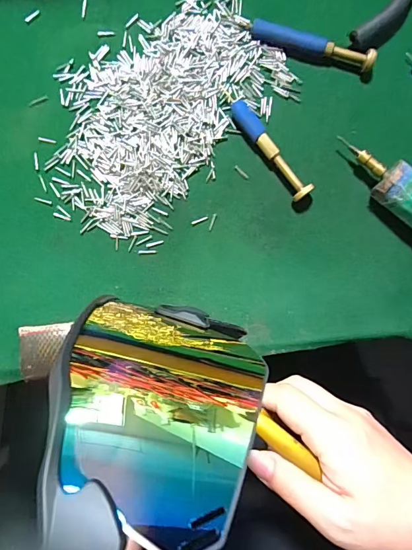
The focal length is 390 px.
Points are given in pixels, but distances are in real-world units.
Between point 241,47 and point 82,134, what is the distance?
12.6 centimetres

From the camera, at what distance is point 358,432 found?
0.210 metres

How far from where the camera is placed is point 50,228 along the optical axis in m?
0.268

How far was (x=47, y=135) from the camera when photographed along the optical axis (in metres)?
0.269

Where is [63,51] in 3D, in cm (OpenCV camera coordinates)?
(-9.8, -15.4, 27.2)

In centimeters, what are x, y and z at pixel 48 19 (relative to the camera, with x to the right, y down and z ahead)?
(-10.9, -17.7, 27.2)

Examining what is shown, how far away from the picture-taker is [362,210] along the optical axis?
0.277 m

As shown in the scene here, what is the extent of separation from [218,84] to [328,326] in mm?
184

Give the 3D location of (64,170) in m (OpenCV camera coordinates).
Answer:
(-0.097, -0.071, 0.268)

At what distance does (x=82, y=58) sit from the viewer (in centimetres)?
27.1

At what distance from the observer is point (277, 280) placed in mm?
273

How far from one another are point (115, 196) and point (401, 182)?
18.7 cm

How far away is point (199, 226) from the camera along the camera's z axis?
0.271 m

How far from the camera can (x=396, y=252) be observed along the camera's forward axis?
0.277 metres

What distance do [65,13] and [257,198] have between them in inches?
7.29

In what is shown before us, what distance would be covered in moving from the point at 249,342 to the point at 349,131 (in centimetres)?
16.3

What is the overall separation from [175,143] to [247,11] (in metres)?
0.110

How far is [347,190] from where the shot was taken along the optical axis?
0.905ft
